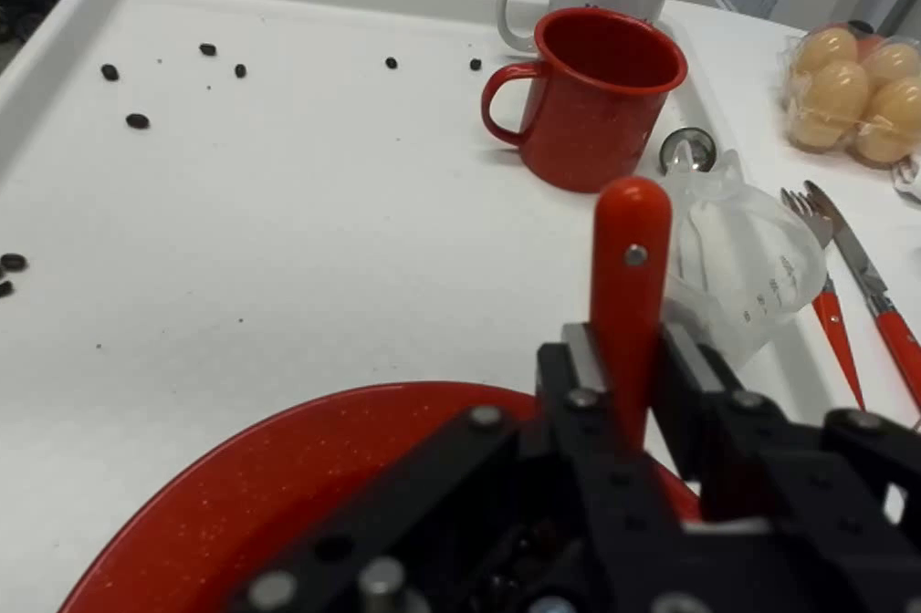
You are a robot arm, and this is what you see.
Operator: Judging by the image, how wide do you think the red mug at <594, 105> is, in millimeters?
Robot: Close to 82mm.
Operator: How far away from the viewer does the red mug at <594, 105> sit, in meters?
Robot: I'd say 0.37m.
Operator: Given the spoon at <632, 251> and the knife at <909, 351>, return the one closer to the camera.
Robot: Going with the spoon.
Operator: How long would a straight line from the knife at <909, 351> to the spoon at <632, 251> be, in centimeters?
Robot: It's about 29cm.
